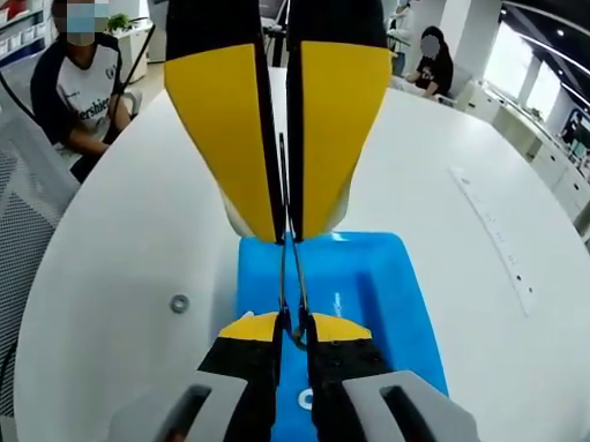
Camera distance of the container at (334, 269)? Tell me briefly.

Around 203 mm.

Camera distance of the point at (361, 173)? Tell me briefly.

Around 318 mm.

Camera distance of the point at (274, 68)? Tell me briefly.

Around 609 mm.

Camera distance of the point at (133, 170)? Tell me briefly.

Around 259 mm.

